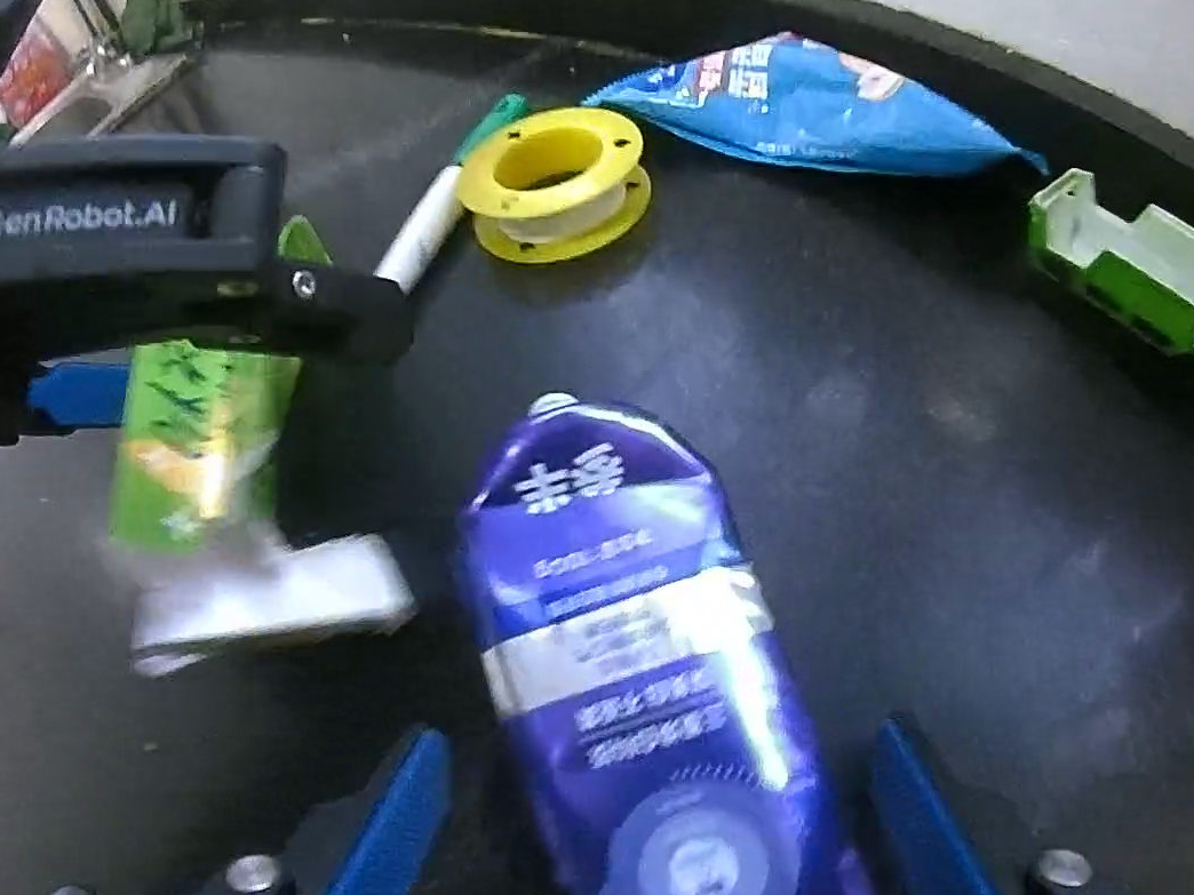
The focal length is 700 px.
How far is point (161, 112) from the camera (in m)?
0.322
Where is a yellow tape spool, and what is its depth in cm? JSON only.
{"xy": [596, 188], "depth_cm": 16.5}
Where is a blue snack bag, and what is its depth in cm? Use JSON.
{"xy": [780, 100], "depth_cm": 17.4}
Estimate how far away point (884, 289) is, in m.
0.159
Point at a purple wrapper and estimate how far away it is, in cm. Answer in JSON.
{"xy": [710, 873], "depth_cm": 10.4}
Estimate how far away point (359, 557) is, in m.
0.128
